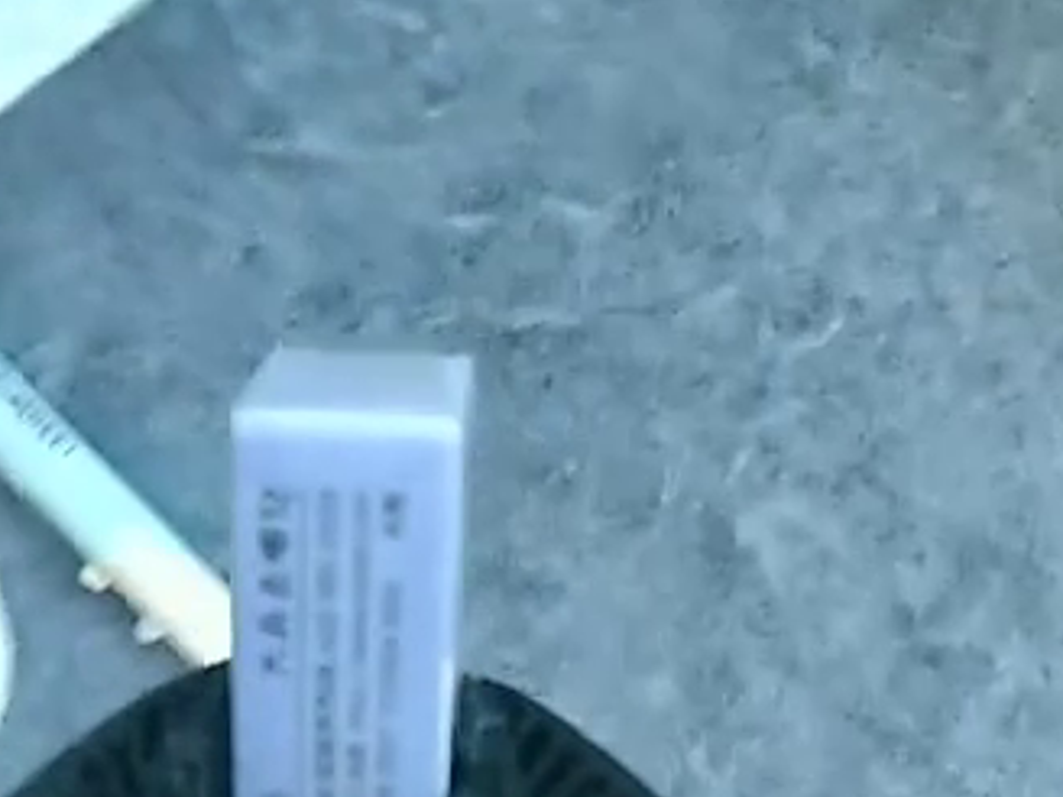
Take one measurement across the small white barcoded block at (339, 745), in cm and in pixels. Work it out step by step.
True size ≈ 1.7 cm
Opposite edges: (233, 741), (450, 750)
Size in the image = sqrt((450 - 233)^2 + (750 - 741)^2) = 217 px
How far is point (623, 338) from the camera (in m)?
0.226
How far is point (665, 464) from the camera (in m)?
0.230
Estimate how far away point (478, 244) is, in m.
0.223
